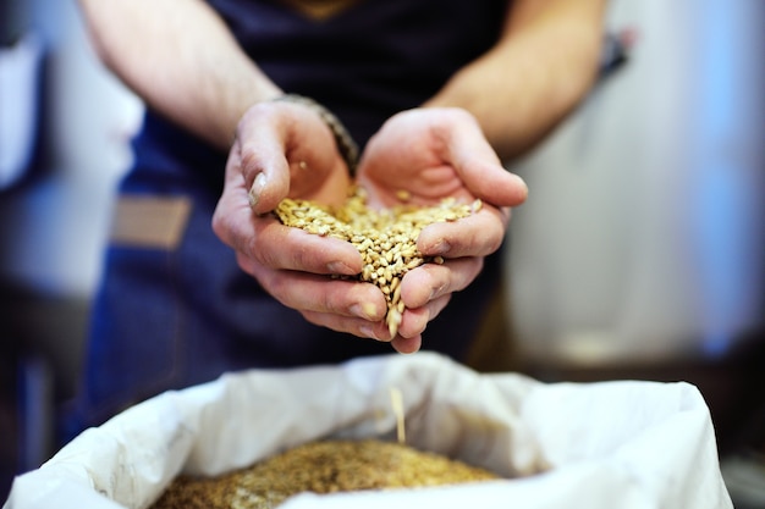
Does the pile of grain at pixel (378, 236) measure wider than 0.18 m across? no
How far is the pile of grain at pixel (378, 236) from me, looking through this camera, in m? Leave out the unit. 0.537
